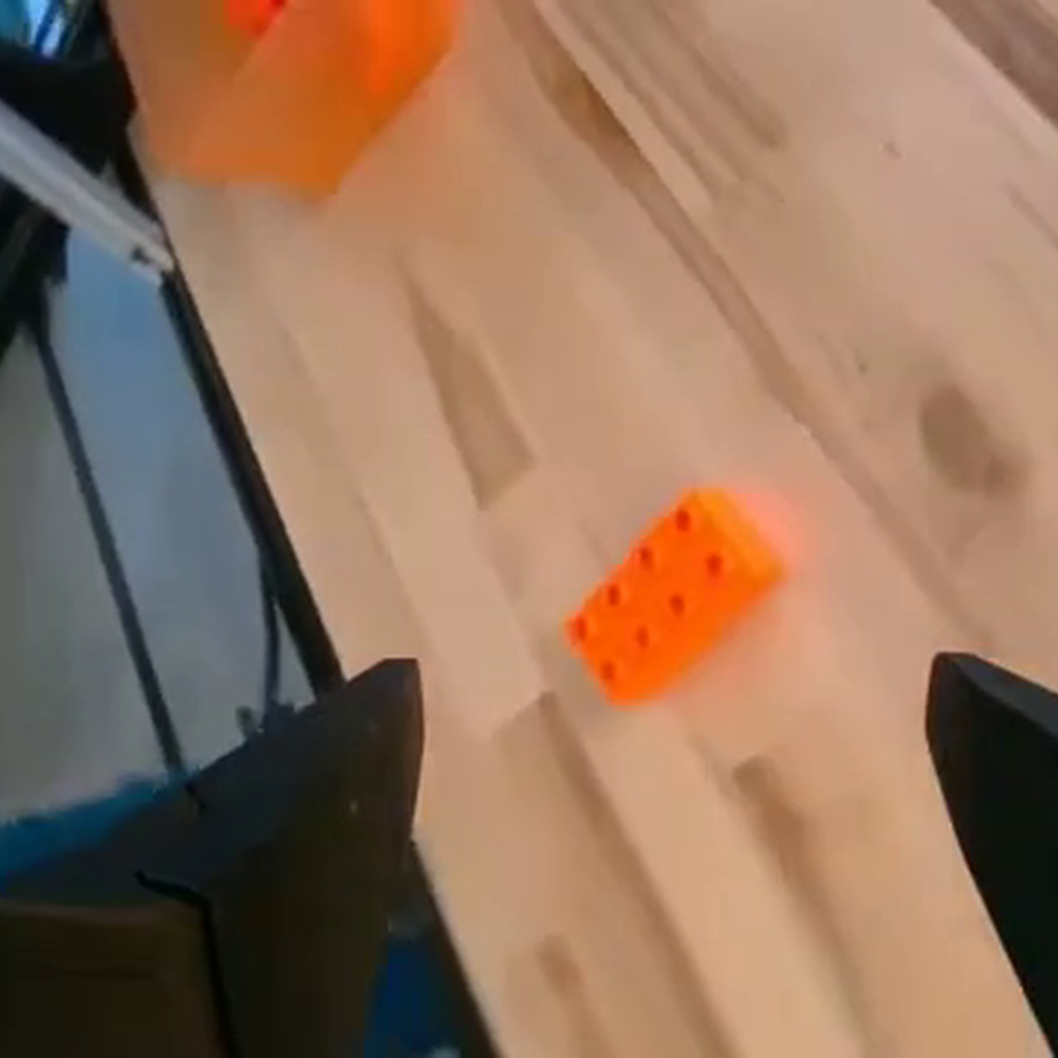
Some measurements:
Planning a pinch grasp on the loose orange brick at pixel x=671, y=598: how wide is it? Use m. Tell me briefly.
0.039 m or so.
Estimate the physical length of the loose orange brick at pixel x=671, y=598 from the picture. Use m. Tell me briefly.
I'd guess 0.071 m.
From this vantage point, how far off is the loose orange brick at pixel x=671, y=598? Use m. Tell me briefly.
Around 0.277 m.
